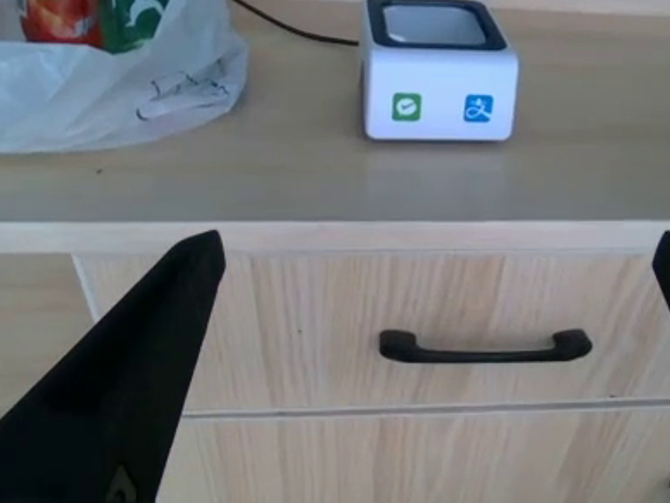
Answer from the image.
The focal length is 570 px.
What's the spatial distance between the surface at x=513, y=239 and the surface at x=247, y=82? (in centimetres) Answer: Roughly 25.4 centimetres.
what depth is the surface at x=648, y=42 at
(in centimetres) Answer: Roughly 56.5 centimetres.
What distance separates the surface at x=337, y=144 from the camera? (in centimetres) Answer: Roughly 35.4 centimetres.
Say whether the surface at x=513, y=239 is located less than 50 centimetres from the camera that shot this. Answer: Yes.
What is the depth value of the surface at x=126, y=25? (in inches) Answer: Roughly 16.0 inches.
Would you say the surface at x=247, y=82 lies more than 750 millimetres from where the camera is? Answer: No.
